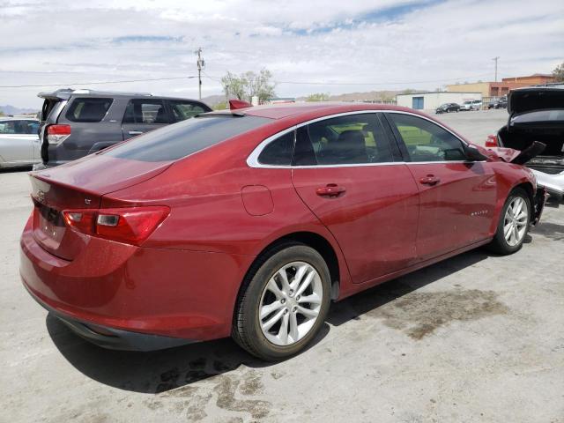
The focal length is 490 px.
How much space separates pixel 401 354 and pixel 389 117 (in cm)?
183

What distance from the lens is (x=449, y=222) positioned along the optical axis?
4.19 meters

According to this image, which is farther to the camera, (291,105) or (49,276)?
(291,105)

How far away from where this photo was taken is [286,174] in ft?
10.1

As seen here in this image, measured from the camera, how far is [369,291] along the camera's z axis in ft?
14.1

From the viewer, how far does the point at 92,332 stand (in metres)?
2.61

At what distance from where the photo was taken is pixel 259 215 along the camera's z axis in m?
2.84

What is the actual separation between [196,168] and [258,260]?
0.65 meters

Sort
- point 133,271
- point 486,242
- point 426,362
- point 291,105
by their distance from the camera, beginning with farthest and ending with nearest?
point 486,242 → point 291,105 → point 426,362 → point 133,271

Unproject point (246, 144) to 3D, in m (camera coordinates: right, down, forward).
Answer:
(-0.22, -0.42, 3.03)

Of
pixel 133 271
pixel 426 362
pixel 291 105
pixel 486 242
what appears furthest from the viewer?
pixel 486 242

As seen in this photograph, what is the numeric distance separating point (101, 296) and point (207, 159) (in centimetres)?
95

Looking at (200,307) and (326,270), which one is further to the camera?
(326,270)

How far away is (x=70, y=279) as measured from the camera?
263cm

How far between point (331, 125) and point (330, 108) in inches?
6.6

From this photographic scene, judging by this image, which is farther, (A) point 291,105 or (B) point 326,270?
(A) point 291,105

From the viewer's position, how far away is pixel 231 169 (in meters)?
2.87

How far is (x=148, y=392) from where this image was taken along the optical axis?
2.83 metres

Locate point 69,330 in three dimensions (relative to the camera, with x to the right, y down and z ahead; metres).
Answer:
(-1.55, 0.87, 3.57)

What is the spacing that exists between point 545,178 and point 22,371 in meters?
7.26

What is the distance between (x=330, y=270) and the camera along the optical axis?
3408 mm

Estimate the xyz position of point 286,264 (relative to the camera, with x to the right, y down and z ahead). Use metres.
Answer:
(0.03, 0.33, 3.00)

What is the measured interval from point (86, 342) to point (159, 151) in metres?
1.43
